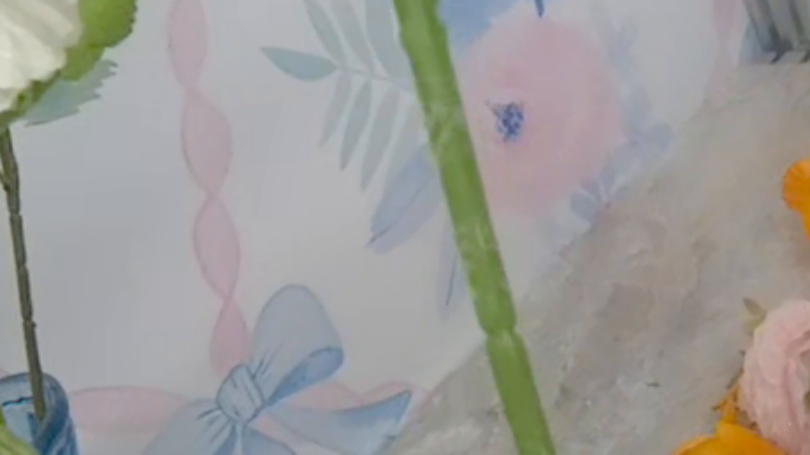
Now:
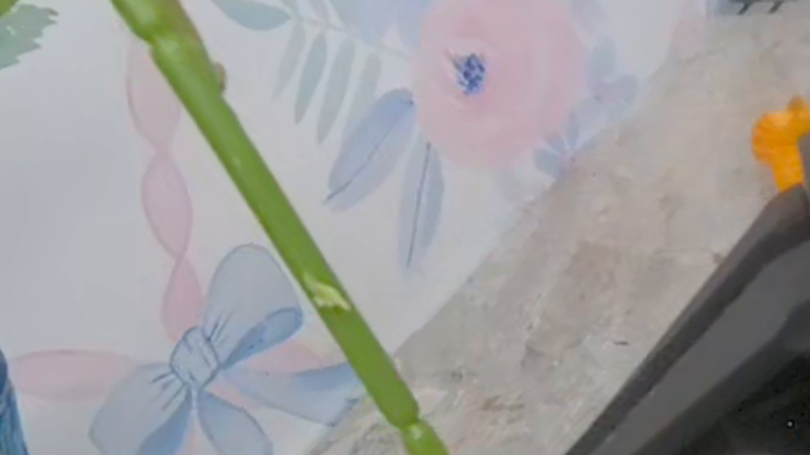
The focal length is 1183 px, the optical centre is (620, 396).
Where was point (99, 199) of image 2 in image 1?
[153, 241]
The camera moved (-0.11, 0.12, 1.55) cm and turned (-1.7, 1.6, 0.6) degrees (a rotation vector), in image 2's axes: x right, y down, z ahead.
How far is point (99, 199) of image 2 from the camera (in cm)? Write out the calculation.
Same point in image 1: (153, 241)
Lens distortion: small, but non-square pixels can throw off triangulation
Estimated depth: about 62.8 cm
